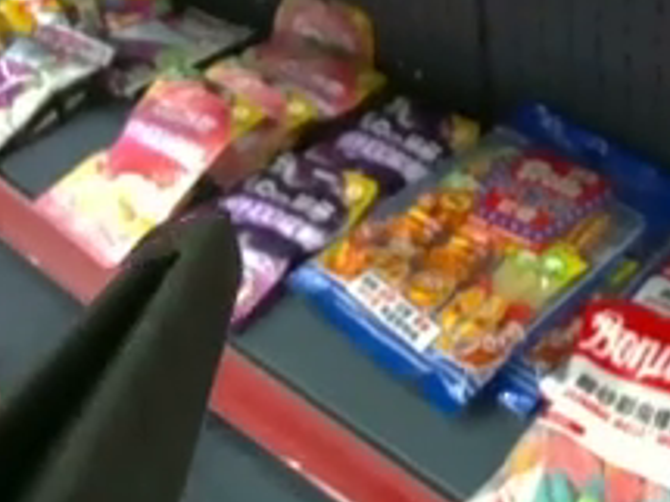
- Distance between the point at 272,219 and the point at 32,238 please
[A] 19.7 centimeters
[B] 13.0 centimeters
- [A]
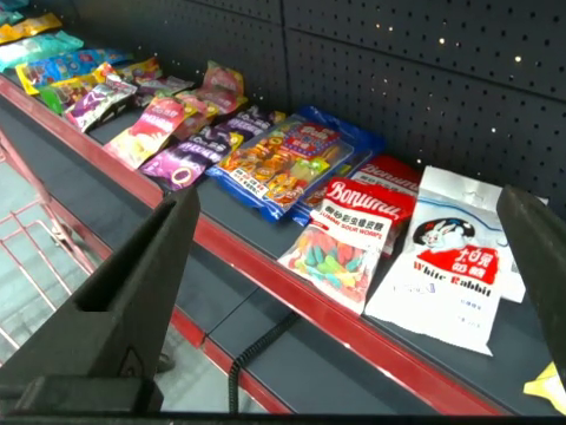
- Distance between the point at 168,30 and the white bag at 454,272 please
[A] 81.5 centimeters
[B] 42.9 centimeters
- [A]
